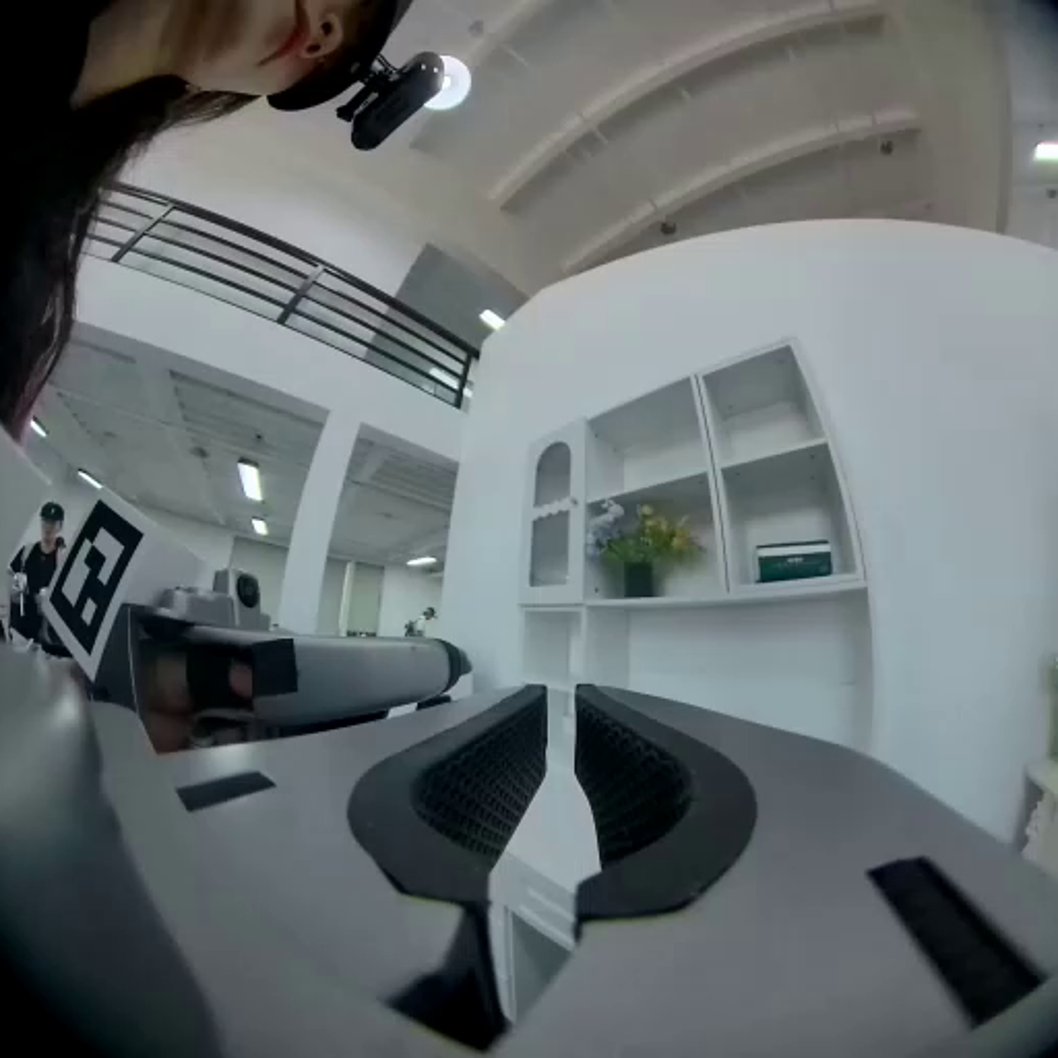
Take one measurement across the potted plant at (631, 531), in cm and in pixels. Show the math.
Real size ≈ 26.6 cm
Edges: (604, 503), (662, 564)
Size in pixels = √((662 - 604)² + (564 - 503)²) = 84 px
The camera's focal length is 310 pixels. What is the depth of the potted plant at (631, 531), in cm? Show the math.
Depth = focal length · real size / size in pixels = 310 · 26.6 / 84 = 98.2 cm
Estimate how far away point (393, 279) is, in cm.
233.1
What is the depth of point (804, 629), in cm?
70.9
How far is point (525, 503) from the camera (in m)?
1.196
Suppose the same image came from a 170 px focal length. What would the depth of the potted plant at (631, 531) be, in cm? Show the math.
Depth = focal length · real size / size in pixels = 170 · 26.6 / 84 = 53.8 cm
